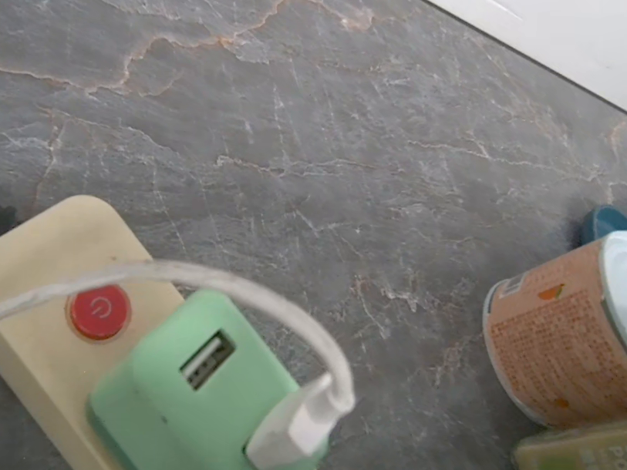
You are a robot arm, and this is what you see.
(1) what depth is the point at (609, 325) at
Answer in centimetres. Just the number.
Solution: 22.8
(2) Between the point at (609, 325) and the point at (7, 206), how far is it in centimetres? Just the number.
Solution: 23.4
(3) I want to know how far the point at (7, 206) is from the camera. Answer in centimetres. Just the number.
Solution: 15.9
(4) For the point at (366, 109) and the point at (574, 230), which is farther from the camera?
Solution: point at (574, 230)
